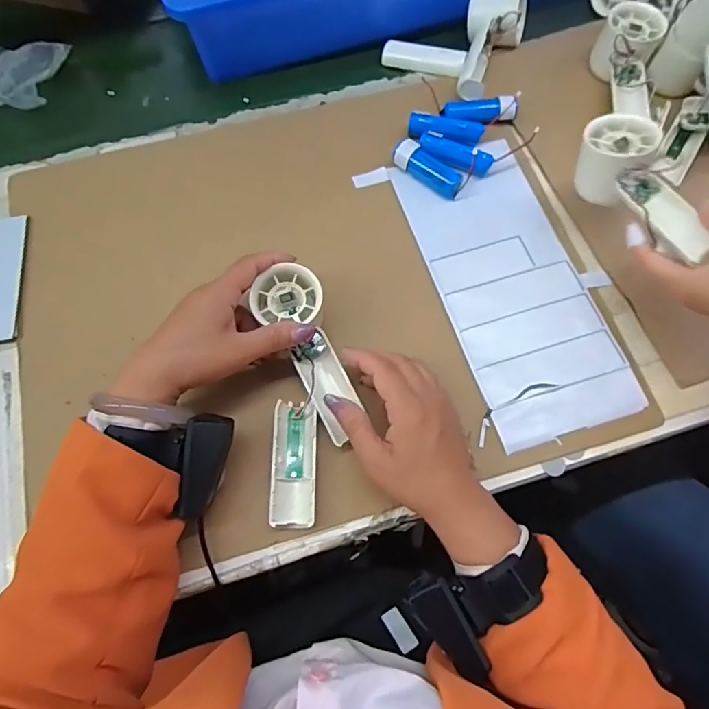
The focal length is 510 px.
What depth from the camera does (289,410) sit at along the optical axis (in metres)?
0.416

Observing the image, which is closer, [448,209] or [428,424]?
[428,424]

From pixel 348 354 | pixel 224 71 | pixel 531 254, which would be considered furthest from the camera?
pixel 224 71

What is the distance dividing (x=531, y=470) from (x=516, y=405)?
0.171 ft

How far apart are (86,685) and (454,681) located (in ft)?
0.722

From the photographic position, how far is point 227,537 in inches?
15.33

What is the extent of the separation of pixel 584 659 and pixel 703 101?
50.7 centimetres

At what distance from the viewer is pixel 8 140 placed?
1.907 ft

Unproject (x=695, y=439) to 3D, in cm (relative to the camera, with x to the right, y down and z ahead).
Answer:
(56.1, 14.0, 85.2)

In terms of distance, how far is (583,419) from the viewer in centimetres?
41.8

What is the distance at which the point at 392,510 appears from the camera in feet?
1.312

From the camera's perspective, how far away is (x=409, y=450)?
1.170ft

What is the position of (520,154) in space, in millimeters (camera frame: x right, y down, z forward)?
(166, -200, 513)

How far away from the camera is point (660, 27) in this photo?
515mm

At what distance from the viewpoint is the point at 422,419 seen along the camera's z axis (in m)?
0.358

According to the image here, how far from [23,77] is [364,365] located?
497 millimetres

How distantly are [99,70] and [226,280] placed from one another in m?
0.468

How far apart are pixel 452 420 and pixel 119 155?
0.436 metres

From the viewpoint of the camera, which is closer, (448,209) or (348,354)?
(348,354)

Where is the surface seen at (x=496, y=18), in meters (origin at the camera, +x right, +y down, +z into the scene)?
(0.150, -0.354, 0.536)

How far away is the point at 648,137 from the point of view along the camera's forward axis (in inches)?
16.30

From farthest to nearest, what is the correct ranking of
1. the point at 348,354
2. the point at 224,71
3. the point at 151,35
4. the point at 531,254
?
the point at 151,35
the point at 224,71
the point at 531,254
the point at 348,354

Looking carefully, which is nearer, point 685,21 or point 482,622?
point 482,622
